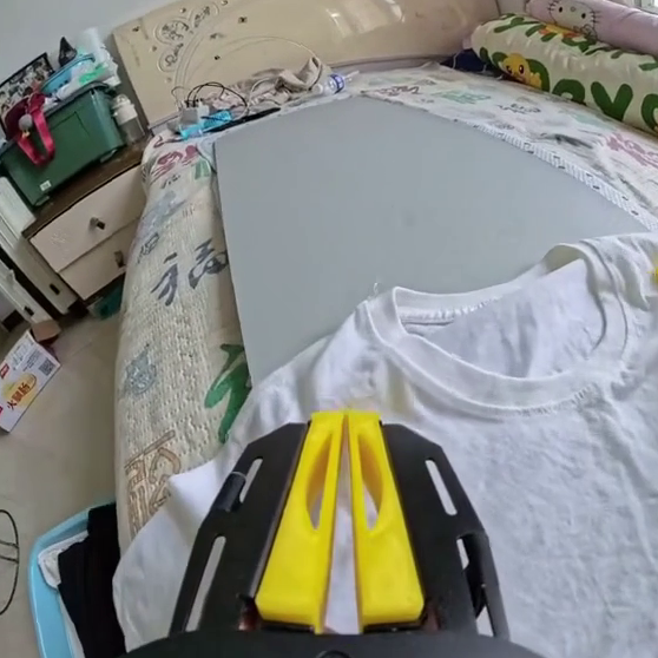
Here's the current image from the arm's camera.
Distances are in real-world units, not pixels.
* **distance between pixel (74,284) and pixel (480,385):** 2.209 m
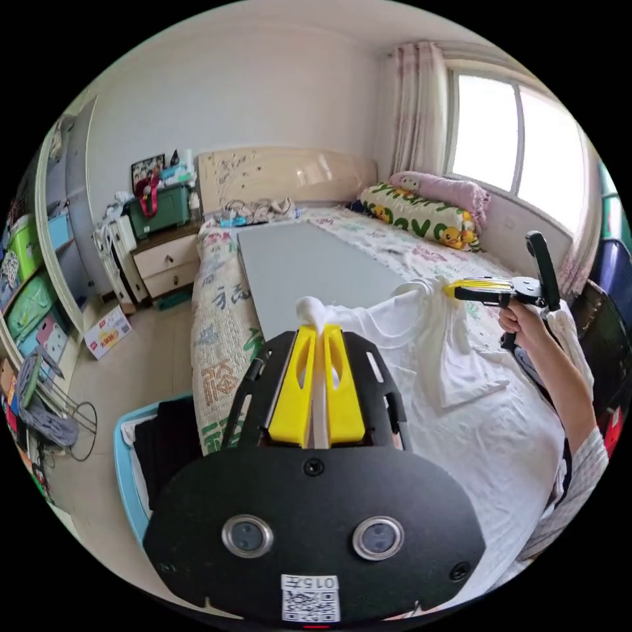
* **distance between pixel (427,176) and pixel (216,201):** 2.664 m
